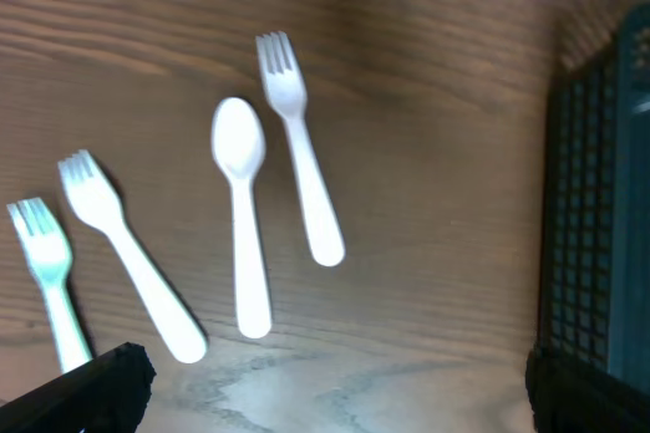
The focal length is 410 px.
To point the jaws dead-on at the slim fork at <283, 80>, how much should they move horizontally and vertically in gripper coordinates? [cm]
3.5 centimetres to the left, 3.9 centimetres up.
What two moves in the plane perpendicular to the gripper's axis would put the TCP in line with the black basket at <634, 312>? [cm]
22.1 centimetres to the right, 11.6 centimetres down.
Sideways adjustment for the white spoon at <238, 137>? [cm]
6.4 centimetres to the left.
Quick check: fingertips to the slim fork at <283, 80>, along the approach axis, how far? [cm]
22.2 centimetres.
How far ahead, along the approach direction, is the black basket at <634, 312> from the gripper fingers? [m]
0.166 metres.
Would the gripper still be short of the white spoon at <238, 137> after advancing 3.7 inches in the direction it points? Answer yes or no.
Yes.
